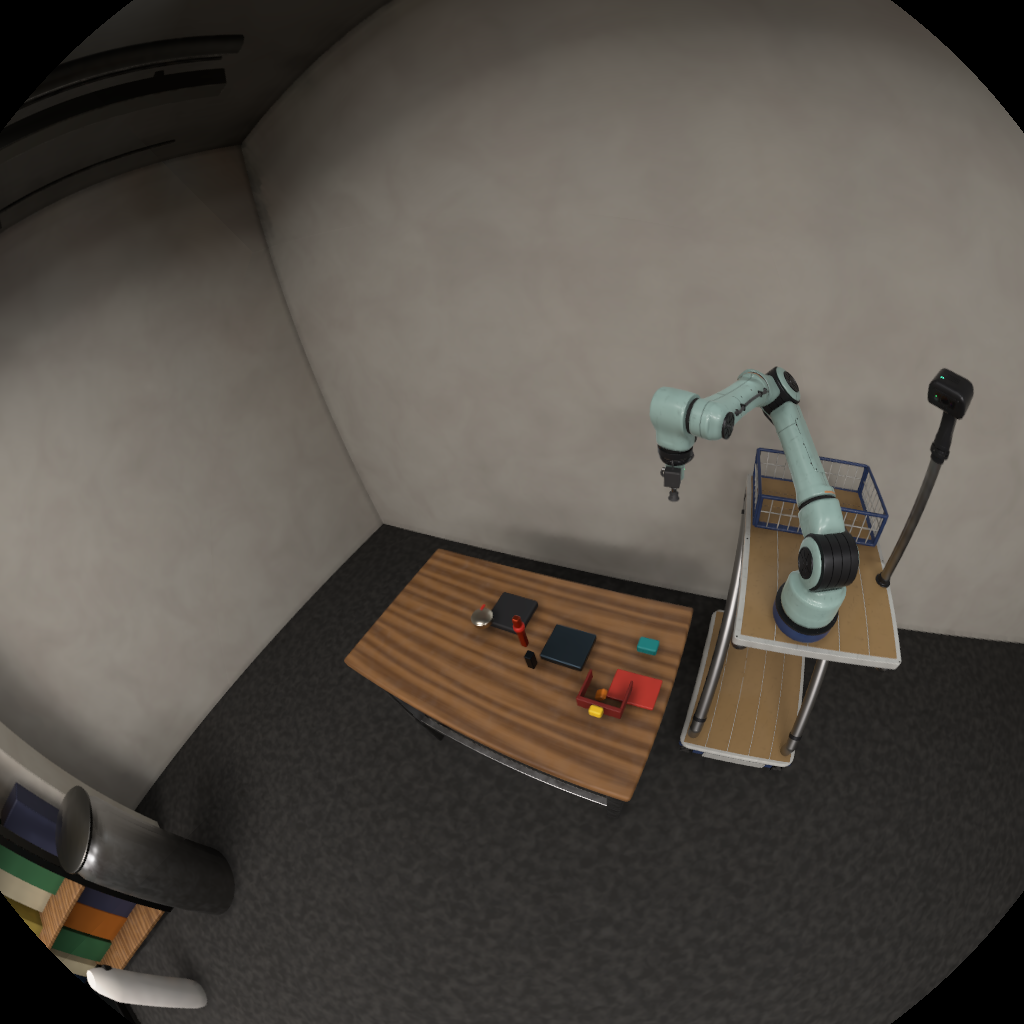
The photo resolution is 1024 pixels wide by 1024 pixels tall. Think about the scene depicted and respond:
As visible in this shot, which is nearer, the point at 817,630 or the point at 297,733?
the point at 817,630

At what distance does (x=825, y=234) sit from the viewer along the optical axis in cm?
69.3

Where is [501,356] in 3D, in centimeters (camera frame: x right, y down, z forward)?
(-4.8, -70.5, 164.4)

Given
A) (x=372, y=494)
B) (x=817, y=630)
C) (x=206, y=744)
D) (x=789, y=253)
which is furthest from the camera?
(x=372, y=494)

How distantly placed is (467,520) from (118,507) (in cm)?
227.2

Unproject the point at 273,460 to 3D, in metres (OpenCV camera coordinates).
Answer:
(-1.623, -0.350, 2.252)

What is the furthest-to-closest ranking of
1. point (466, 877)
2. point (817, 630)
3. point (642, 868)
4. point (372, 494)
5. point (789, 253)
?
1. point (372, 494)
2. point (466, 877)
3. point (642, 868)
4. point (789, 253)
5. point (817, 630)

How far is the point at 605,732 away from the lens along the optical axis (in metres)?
0.82

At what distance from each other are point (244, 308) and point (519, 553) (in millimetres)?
2481

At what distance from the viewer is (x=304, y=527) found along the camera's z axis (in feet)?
8.35

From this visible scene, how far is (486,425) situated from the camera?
1.96 meters

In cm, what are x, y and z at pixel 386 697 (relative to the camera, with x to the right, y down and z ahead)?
(-68.8, 101.7, 186.2)

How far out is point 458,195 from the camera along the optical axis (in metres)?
1.19

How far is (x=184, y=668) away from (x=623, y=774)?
8.710ft

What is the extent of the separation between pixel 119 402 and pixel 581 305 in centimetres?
244.1

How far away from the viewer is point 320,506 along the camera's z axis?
8.689 ft

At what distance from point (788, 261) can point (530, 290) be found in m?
0.99

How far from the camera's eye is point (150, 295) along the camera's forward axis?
4.057 feet

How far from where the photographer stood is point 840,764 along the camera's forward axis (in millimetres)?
971

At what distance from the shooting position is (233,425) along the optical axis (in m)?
1.95

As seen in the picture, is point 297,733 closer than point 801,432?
No

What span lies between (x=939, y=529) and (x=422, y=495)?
3.07 m

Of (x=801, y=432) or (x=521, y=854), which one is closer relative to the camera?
(x=801, y=432)
